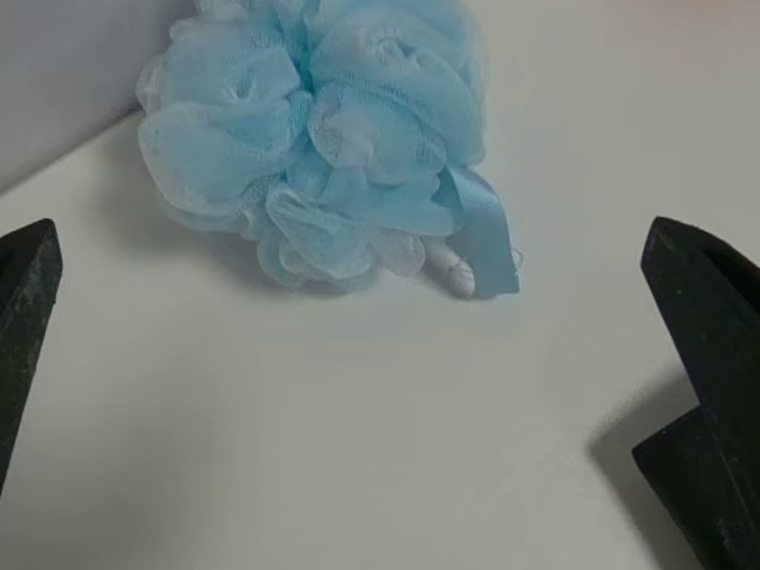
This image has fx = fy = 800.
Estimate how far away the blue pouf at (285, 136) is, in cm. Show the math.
Real span ≈ 12.8 cm
Opposite edges: (145, 164), (482, 99)
Span in the image = √((482 − 145)² + (164 − 99)²) = 343 px
Distance = focal length × real span ÷ span in the image = 800 × 12.8 ÷ 343 = 29.9 cm
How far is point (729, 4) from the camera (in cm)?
39.1
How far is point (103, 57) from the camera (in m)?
0.37
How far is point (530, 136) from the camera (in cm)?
38.1
